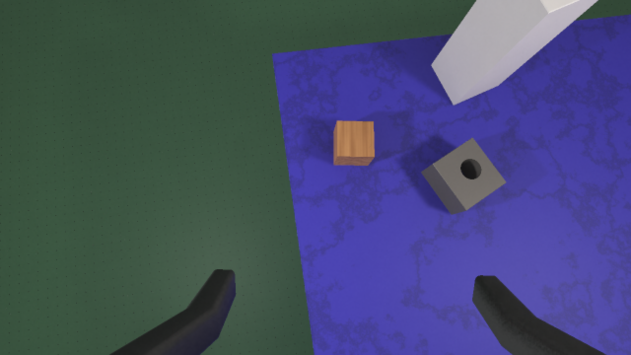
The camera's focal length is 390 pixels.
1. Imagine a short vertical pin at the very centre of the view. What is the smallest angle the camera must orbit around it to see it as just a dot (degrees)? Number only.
12
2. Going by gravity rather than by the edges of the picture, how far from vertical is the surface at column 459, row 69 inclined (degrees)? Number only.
0
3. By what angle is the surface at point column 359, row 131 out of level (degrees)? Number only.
0
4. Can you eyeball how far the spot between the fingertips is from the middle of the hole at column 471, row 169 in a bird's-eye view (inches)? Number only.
8.3
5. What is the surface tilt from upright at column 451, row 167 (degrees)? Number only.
90
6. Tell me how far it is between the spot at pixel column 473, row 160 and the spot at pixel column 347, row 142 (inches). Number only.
5.7
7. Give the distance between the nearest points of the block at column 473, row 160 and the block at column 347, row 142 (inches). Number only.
2.6
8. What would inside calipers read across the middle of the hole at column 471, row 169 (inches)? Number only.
0.9
